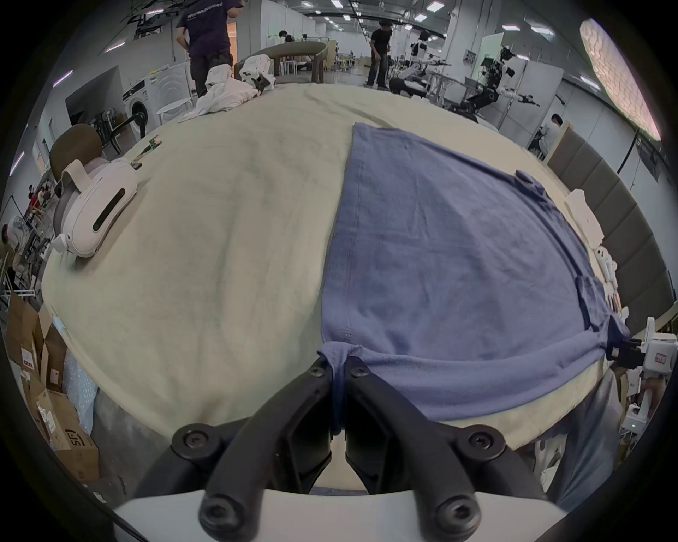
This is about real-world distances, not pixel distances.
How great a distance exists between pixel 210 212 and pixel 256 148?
151 millimetres

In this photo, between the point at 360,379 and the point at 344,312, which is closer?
the point at 360,379

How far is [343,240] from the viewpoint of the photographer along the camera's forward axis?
183 mm

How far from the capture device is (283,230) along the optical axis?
18.1cm

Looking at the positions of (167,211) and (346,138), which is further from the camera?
(346,138)

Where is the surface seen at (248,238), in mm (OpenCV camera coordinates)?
(-85, -31, 173)

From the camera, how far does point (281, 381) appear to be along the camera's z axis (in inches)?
4.83

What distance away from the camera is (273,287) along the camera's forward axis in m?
0.153

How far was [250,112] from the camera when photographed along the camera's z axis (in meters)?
0.378

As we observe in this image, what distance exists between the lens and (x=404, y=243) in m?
0.189

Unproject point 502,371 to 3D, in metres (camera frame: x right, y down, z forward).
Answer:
(0.149, 0.091, 0.127)

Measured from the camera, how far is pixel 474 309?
0.531ft

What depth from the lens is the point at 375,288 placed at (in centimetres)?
16.1

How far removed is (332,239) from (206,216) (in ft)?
0.469

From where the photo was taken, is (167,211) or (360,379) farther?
(167,211)

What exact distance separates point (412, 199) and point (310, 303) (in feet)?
0.564

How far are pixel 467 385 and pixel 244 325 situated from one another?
7.21 inches

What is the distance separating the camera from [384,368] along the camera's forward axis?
129 millimetres

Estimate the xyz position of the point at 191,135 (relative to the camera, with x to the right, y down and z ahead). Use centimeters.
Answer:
(-35.5, -32.7, 31.6)

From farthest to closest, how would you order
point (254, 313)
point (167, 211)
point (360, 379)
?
point (167, 211)
point (254, 313)
point (360, 379)

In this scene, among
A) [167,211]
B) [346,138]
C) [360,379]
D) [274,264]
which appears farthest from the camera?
[346,138]

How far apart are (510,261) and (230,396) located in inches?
12.57

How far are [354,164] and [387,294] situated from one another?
0.615 feet
